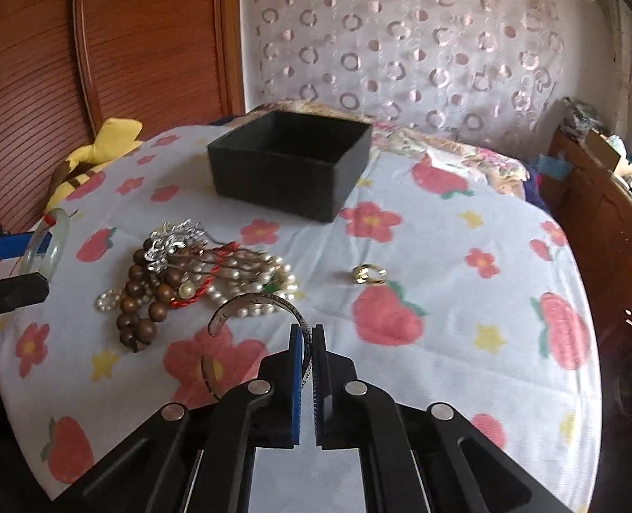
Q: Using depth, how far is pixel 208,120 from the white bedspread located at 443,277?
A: My estimate is 1308 millimetres.
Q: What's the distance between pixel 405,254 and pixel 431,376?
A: ~102 millimetres
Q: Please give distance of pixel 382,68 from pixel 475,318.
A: About 2015 millimetres, straight-line.
